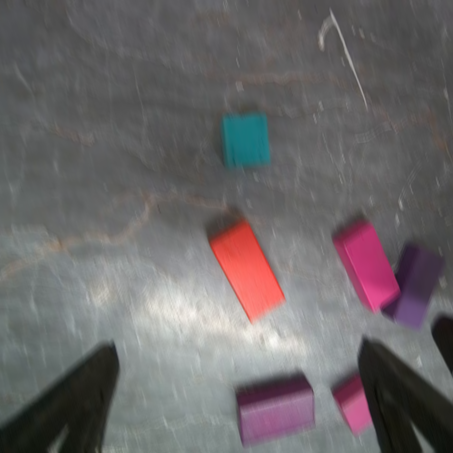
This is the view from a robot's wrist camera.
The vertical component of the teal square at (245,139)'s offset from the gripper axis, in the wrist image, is 6 centimeters up.
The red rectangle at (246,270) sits 8 centimeters from the gripper's fingertips.
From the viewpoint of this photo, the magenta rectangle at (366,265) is 19 centimeters away.
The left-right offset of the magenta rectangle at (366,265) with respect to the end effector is 10 centimeters to the right.
